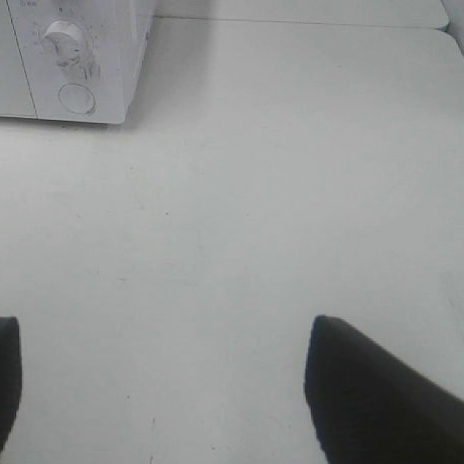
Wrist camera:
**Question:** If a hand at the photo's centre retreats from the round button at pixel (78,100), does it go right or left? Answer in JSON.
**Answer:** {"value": "right"}

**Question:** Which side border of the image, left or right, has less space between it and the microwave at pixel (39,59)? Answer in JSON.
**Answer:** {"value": "left"}

